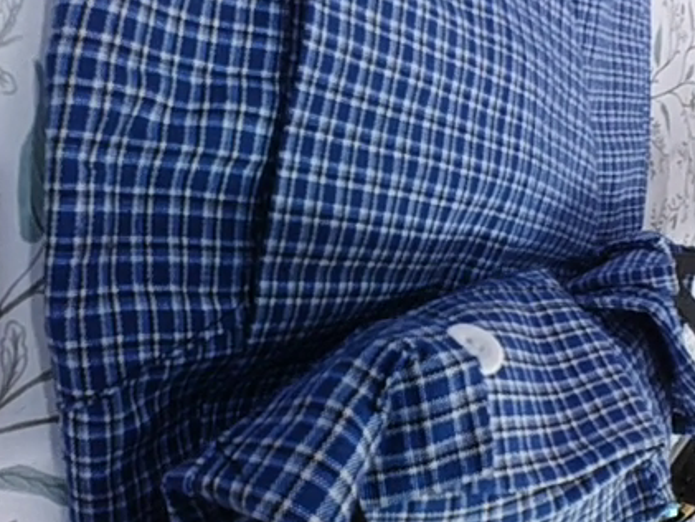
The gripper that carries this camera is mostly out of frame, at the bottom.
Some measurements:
Compared with the fingertips, the cloth at (x=349, y=70) sits off to the side by 0.7 centimetres to the right.
The cloth at (x=349, y=70) lies ahead of the gripper tips, along the gripper axis, by 6.4 centimetres.
Relative to where the jaws point in the wrist view, the cloth at (x=349, y=70) is 6.7 centimetres up.
